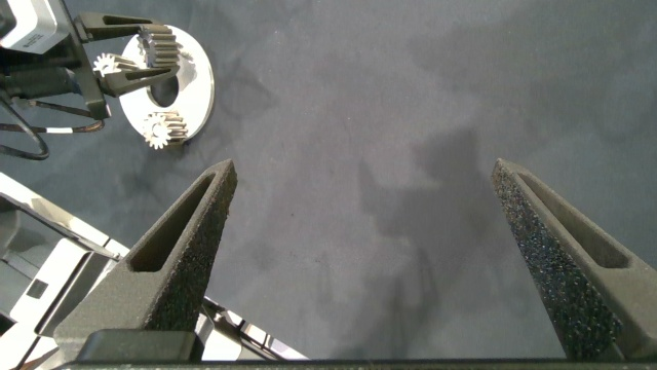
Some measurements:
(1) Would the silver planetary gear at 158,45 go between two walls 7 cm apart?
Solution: Yes.
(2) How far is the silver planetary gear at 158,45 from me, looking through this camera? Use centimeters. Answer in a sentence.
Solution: The depth at the silver planetary gear at 158,45 is 35.4 cm.
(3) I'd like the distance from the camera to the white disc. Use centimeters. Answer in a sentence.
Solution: In camera coordinates, the white disc has a depth of 38.5 cm.
